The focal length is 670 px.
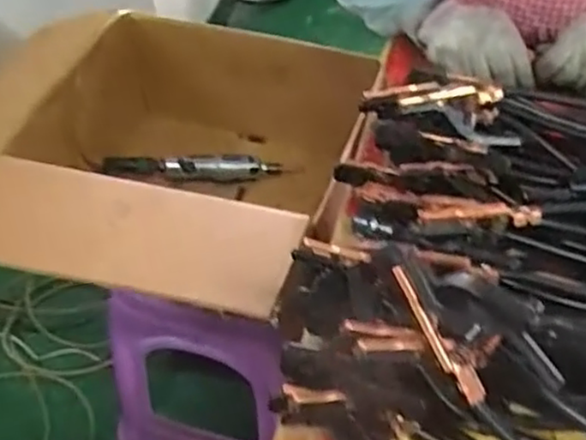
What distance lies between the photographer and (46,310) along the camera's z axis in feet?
4.922

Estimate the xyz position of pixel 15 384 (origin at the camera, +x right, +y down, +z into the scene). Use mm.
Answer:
(-560, 334, 1406)

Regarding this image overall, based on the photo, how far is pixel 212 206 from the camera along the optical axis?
769 mm

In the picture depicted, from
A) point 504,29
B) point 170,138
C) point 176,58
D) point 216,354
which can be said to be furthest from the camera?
point 170,138

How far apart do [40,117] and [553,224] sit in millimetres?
712

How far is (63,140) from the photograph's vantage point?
39.47 inches

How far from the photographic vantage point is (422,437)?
461mm

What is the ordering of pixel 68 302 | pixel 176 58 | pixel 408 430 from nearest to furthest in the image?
pixel 408 430, pixel 176 58, pixel 68 302

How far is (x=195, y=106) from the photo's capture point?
1160 mm

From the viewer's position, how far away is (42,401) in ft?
4.428

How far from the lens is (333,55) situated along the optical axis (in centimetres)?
103.2

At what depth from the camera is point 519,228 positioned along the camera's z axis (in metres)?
0.520

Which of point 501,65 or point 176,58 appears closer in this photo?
point 501,65

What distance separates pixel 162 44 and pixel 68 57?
0.161 meters

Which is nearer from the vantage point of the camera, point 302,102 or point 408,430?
point 408,430

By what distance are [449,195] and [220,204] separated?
306mm

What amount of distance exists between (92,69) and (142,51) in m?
0.093

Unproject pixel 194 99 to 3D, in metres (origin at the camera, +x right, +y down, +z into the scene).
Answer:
(-0.165, -0.202, 1.149)

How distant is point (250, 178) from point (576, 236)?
0.669 m

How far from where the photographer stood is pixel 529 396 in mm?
444

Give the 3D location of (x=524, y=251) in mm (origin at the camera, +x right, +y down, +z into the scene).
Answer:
(189, 26, 537)

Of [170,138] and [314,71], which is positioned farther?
[170,138]

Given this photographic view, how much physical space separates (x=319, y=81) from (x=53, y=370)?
806 millimetres
